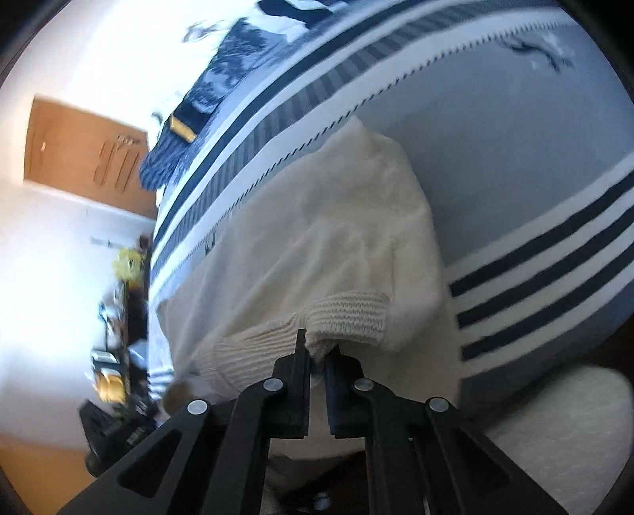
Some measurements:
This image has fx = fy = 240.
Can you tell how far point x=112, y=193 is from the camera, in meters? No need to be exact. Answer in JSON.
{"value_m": 1.70}
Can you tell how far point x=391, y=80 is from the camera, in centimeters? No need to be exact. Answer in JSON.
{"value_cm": 22}
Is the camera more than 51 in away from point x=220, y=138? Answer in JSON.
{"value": false}
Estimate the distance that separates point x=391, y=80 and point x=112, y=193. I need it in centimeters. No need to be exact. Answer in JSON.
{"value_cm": 261}
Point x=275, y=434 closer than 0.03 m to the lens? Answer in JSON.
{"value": false}
